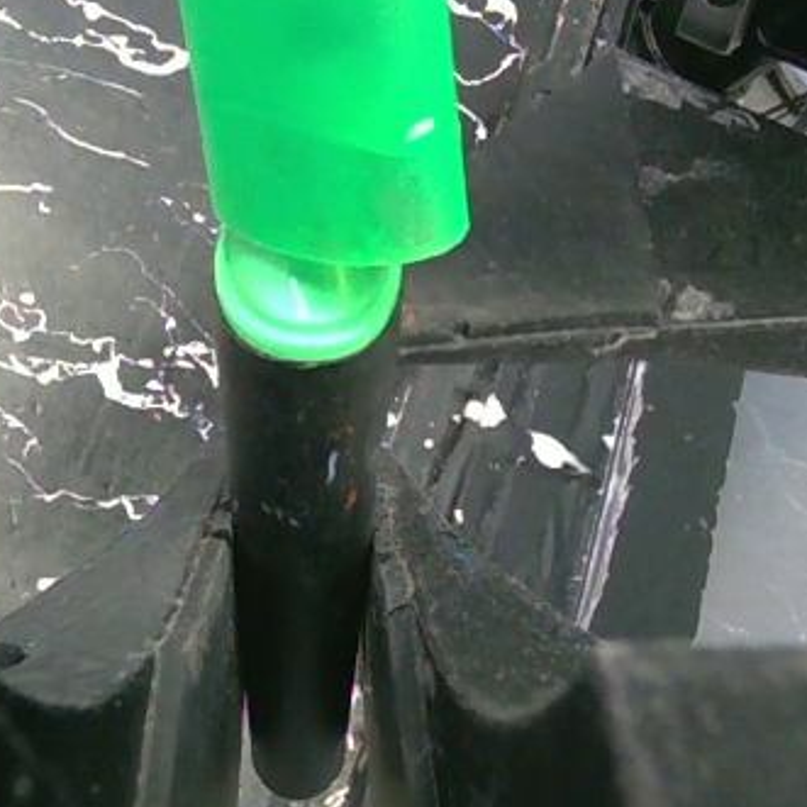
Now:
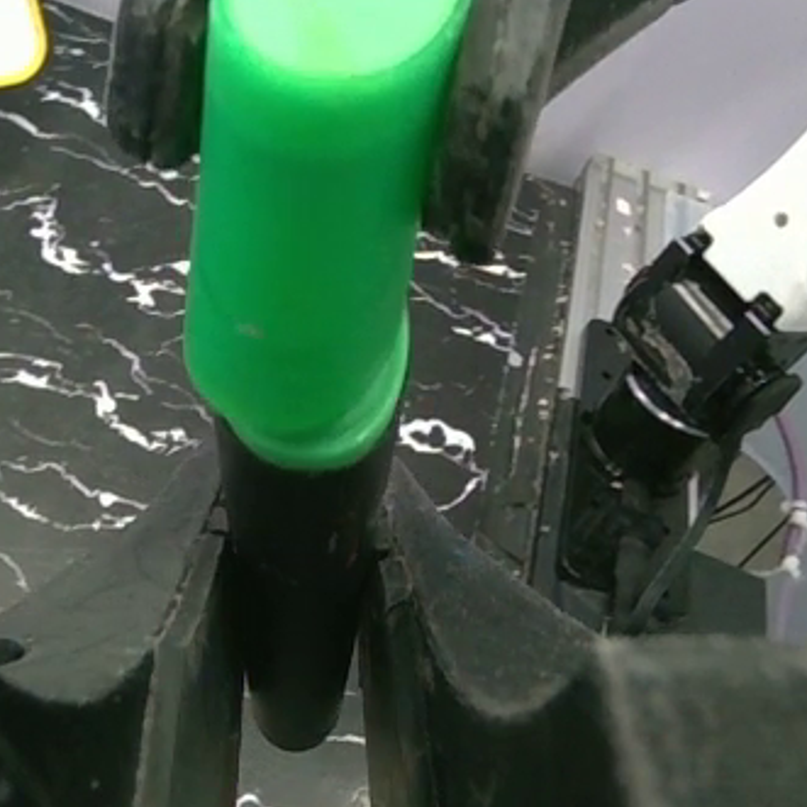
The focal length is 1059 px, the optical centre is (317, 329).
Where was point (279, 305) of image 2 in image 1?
moved
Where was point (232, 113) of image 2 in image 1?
moved
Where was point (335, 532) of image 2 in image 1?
on the gripper
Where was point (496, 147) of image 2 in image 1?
moved
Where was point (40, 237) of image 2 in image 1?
out of view
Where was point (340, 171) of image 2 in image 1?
moved
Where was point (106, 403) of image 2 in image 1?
out of view
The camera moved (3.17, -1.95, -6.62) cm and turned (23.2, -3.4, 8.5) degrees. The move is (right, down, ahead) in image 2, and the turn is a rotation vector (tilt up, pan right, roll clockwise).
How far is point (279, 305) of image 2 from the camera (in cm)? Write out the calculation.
Match in image 1: it moved, so can't triangulate
Depth ≈ 7.0 cm
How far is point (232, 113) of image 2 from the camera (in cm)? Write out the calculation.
Match in image 1: it moved, so can't triangulate
Depth ≈ 6.2 cm
